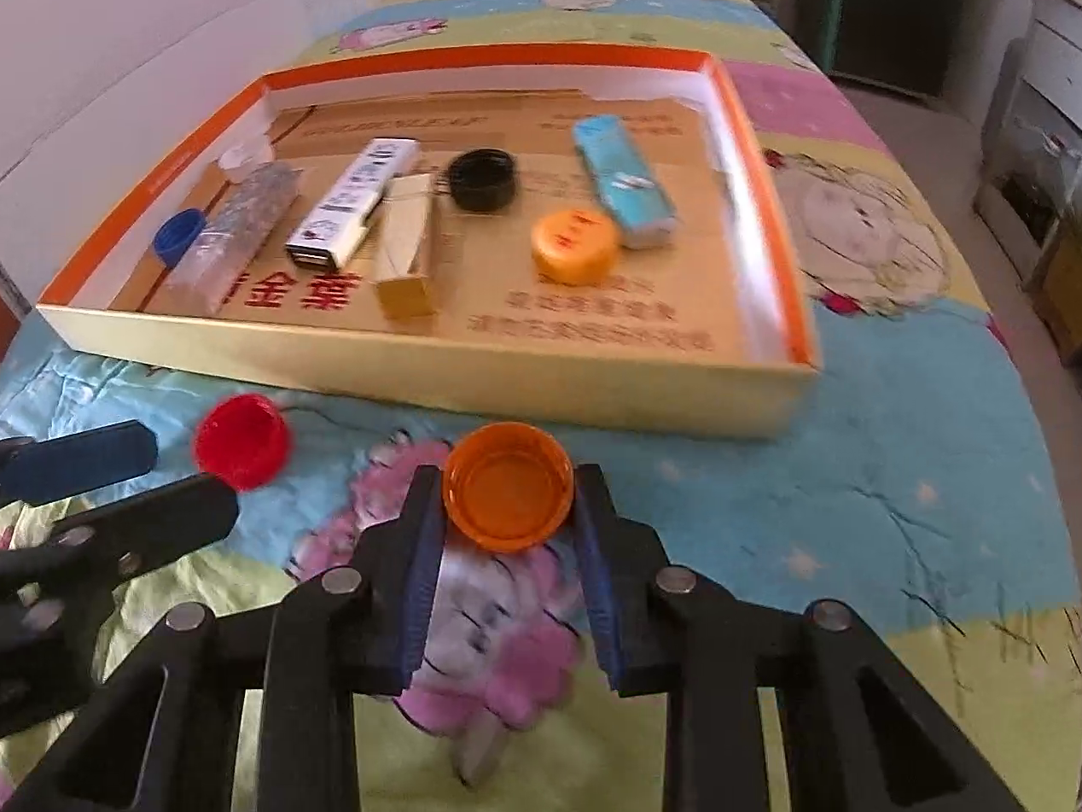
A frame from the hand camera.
To move the cartoon-print cloth located at column 907, row 497 toward the frame edge it is already nearest, should the wrist yaw right or left?
Left
If this photo were cut into a left photo and a right photo, which one, right or left, would the cartoon-print cloth located at column 907, row 497 mostly fit into?
Right
